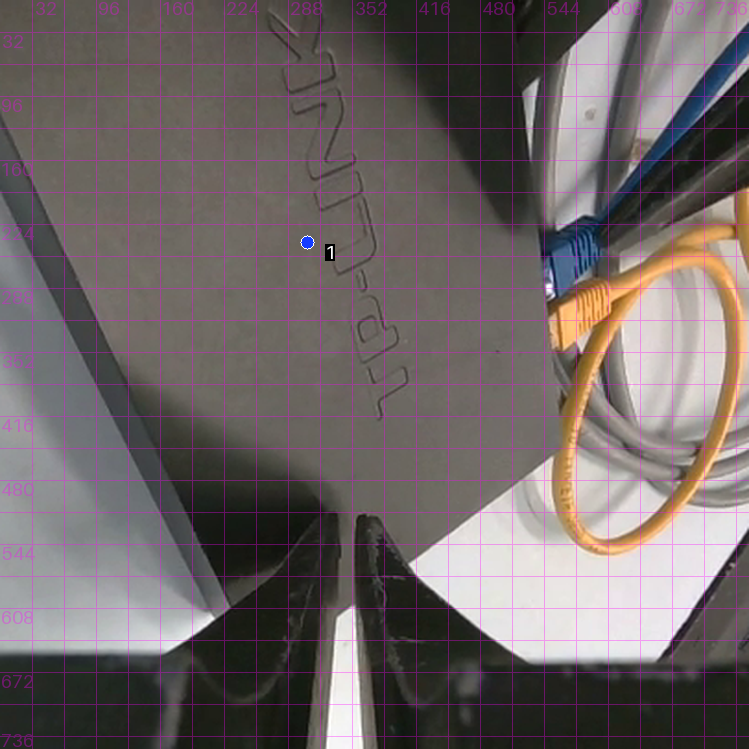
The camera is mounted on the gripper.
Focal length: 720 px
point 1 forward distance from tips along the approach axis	3.1 centimetres
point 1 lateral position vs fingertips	0.5 centimetres left
